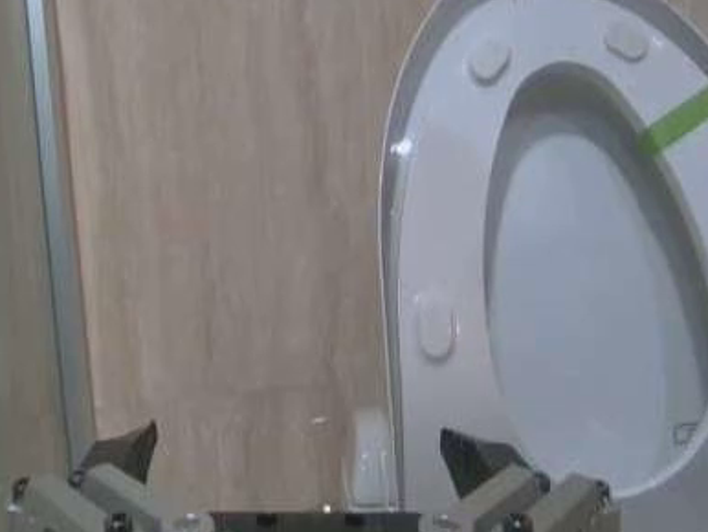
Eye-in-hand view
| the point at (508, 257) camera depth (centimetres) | 62.8 |
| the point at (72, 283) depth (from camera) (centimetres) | 82.4 |
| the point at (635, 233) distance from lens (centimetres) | 62.7 |
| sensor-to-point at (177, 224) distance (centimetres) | 85.1 |
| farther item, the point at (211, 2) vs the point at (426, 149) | point at (211, 2) |
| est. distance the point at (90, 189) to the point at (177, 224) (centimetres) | 13.5 |
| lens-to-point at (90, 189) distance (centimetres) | 84.0 |
